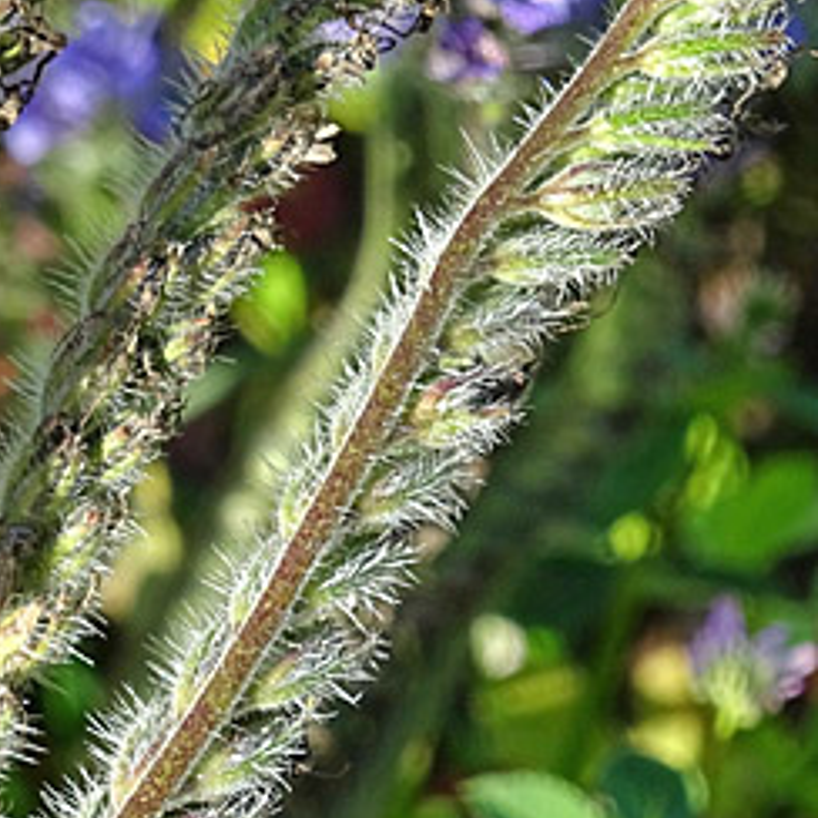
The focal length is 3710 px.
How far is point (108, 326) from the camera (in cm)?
18.9
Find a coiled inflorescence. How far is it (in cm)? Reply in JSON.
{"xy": [145, 360], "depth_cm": 18.8}
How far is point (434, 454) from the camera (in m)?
0.182
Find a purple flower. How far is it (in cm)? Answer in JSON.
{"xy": [95, 82], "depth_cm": 33.4}
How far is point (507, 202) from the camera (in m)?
0.181
